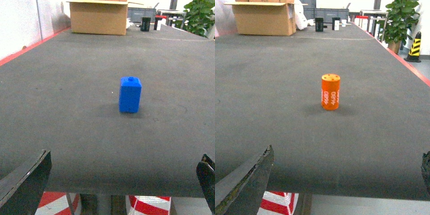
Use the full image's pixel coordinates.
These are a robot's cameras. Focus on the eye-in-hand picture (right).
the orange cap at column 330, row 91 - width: 4.4 cm.
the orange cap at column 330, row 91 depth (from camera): 43.7 cm.
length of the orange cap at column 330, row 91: 9.3 cm.
